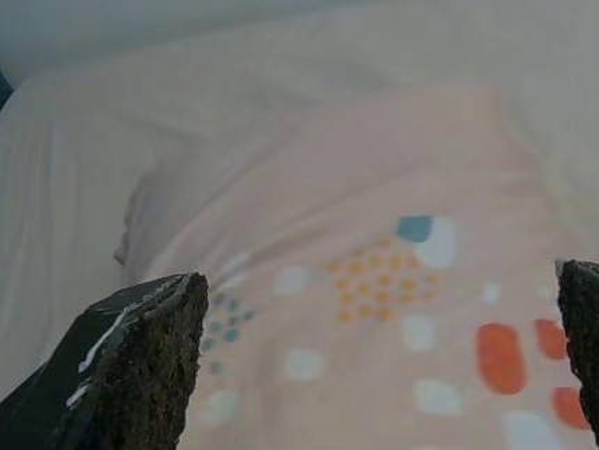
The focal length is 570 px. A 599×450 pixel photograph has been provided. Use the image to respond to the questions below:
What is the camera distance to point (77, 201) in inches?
25.99

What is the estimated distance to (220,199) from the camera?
1.281 feet

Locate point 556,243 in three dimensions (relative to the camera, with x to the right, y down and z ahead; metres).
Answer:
(0.139, 0.010, 0.304)

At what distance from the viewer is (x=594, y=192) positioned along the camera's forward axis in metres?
0.521

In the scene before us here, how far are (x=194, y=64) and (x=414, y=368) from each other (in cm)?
66.5

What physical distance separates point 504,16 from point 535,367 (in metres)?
0.665

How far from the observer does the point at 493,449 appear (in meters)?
0.244

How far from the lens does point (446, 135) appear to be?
398 millimetres

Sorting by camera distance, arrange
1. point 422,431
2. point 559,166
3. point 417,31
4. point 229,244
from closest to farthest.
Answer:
point 422,431
point 229,244
point 559,166
point 417,31

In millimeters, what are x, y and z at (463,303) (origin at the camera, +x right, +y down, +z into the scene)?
(82, 40, 285)

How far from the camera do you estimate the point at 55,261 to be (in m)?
0.598

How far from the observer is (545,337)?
26.9cm

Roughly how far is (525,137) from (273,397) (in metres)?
0.446

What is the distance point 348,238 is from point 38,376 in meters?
0.268

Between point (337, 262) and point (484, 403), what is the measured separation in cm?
10.8

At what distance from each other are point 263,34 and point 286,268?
0.605m

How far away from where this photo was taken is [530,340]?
0.268 meters

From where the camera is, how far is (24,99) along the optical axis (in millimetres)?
843

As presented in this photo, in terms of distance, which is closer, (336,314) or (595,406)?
(595,406)

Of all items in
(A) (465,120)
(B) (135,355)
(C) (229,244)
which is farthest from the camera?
(A) (465,120)

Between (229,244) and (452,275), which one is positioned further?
(229,244)

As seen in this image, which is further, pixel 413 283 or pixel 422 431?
pixel 413 283

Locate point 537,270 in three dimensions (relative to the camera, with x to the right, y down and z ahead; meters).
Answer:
(0.122, 0.024, 0.290)
